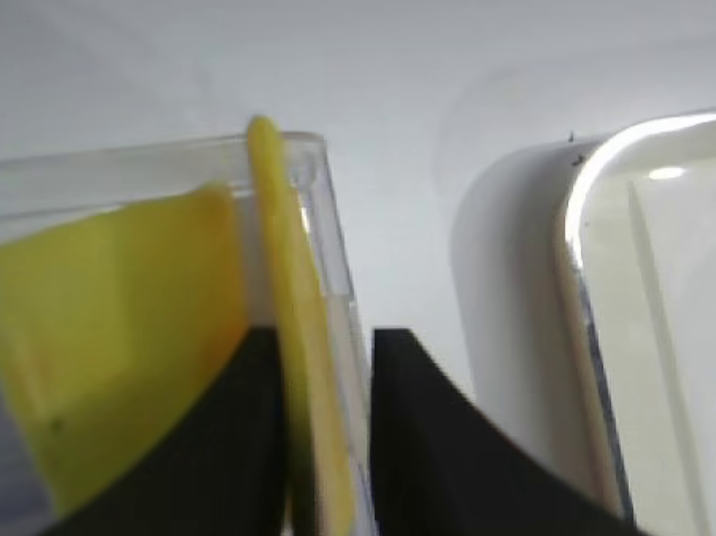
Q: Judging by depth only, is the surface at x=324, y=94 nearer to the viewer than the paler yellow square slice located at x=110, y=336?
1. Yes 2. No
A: 2
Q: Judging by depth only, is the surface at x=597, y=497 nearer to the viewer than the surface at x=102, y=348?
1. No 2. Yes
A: 1
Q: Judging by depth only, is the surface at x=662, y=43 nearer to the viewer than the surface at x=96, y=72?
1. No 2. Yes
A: 1
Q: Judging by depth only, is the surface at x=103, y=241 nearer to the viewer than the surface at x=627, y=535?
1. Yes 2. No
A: 2
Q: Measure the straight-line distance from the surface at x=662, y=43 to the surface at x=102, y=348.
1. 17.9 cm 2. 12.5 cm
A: 1
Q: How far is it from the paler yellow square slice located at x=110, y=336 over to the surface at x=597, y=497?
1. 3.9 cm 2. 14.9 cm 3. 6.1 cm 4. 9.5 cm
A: 2
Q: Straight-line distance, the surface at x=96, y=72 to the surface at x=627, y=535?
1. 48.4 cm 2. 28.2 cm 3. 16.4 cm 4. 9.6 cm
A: 3
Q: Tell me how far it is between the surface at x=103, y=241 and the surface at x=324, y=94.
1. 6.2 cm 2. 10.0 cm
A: 2
